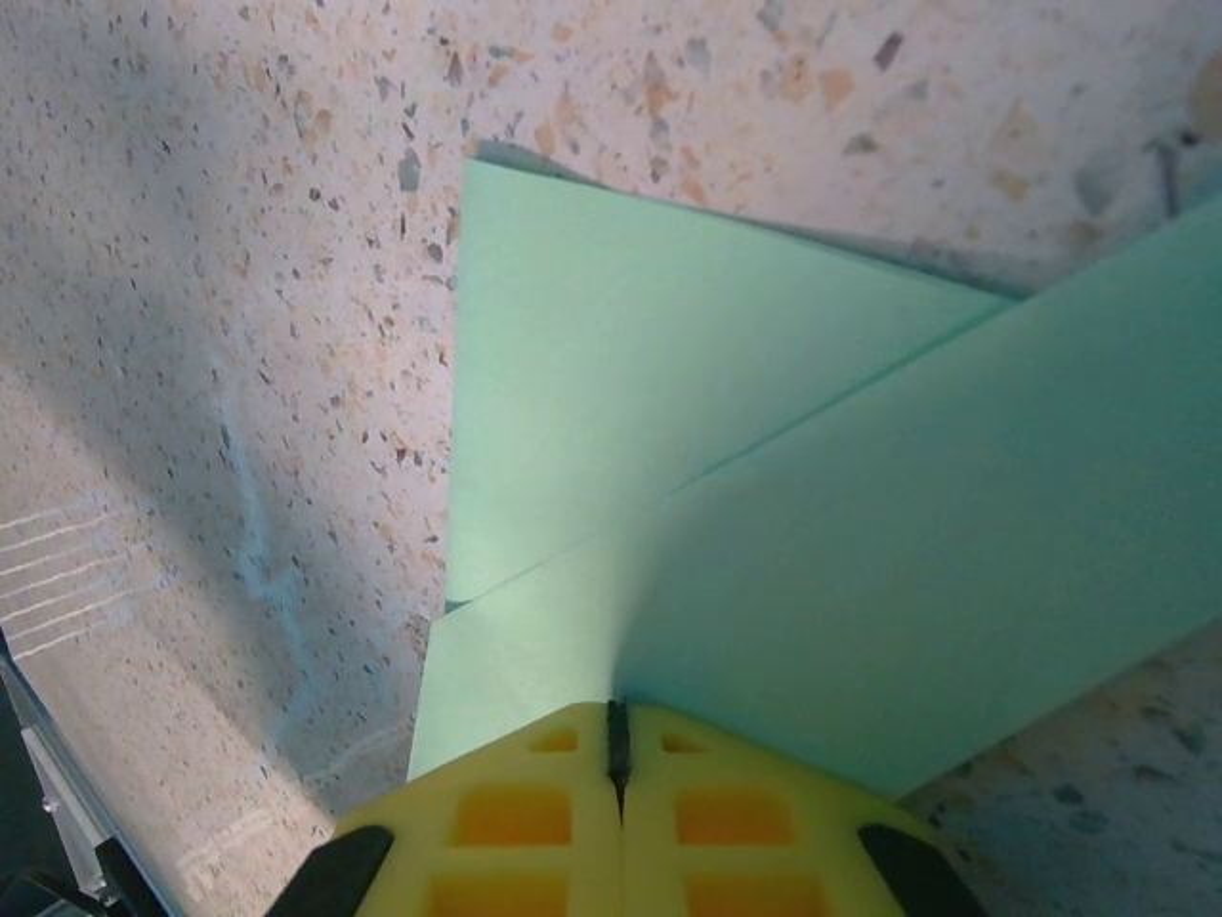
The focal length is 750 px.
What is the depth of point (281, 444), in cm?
13.4
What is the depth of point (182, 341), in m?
0.15
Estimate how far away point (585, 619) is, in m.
0.09
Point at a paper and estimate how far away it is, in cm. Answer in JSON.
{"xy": [957, 549], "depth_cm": 6.0}
